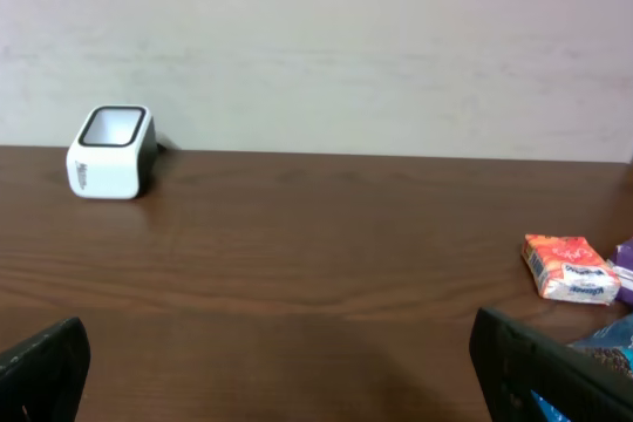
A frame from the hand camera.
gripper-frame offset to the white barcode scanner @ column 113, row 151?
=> left: 19.3 cm; down: 5.5 cm; forward: 36.8 cm
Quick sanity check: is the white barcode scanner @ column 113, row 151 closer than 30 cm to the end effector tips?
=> no
